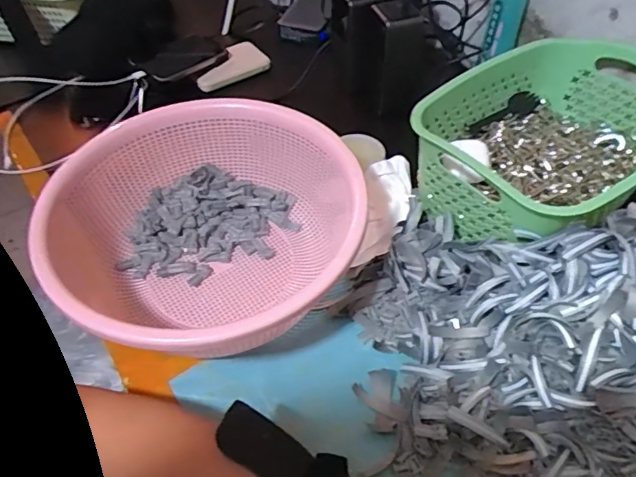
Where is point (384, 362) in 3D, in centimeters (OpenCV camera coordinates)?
(5.8, 10.8, 45.1)

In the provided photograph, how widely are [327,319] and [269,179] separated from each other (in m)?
0.18

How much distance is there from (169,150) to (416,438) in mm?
367

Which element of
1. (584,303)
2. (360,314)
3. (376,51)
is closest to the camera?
(584,303)

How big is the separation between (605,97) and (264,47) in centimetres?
46.9

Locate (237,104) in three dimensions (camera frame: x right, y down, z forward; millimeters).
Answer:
(-84, -139, 540)

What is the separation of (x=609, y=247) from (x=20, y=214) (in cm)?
140.5

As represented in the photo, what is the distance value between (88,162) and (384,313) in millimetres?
312

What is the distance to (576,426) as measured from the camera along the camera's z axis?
1.321 feet

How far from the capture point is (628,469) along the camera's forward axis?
1.268 ft

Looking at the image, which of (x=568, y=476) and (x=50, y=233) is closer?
(x=568, y=476)

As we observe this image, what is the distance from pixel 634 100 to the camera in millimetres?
562

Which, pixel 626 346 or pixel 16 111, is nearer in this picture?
pixel 626 346

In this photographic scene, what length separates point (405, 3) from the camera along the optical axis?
61.3 cm

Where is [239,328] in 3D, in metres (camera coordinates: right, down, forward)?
(-0.055, 0.063, 0.363)

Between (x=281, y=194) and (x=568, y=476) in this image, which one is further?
(x=281, y=194)

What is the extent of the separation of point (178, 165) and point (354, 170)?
20.4 centimetres

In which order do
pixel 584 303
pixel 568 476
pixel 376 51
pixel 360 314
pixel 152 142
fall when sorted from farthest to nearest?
pixel 376 51
pixel 152 142
pixel 360 314
pixel 584 303
pixel 568 476

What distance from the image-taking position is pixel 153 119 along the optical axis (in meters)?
0.52

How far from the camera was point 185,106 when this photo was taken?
1.745 ft

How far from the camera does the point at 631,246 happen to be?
0.42 m

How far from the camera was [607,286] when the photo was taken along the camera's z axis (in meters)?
0.42

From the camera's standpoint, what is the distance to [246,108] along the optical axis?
1.775 ft
